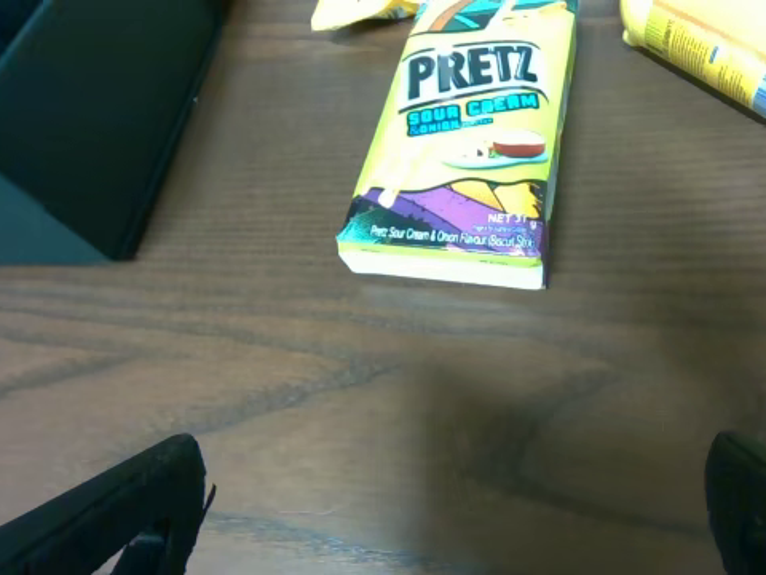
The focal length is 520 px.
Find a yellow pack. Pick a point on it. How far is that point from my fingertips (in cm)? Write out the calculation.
Where the fingertips would meet: pixel (445, 475), depth ≈ 9.5 cm
Yellow pack: pixel (454, 198), depth ≈ 18.9 cm
Forward = object depth − fingertip depth = 18.9 − 9.5 = 9.4 cm
Right of the fingertips ≈ 0.3 cm
Down from the fingertips ≈ -6.6 cm
Straight-line distance = √(forward² + right² + down²) = √(9.4² + 0.3² + (-6.6)²) = 11.5 cm
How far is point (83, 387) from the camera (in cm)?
20.7
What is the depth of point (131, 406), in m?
0.200
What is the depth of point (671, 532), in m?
0.156
